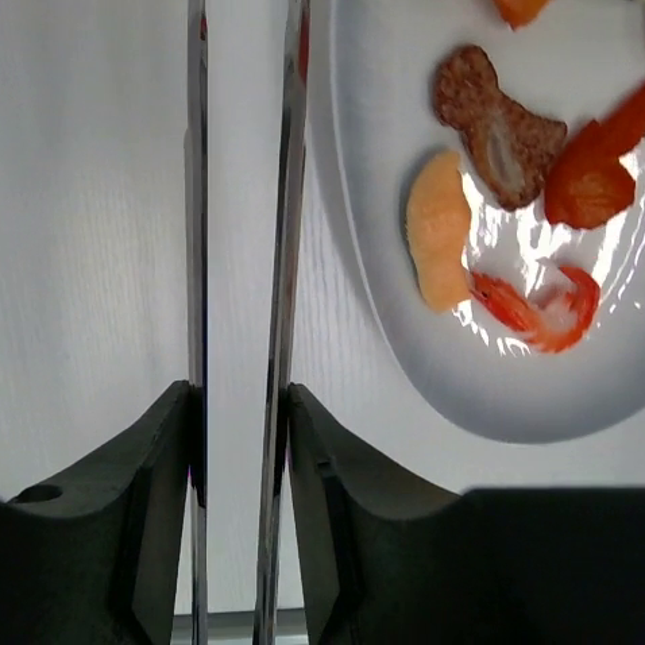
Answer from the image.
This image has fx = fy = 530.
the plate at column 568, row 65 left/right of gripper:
Right.
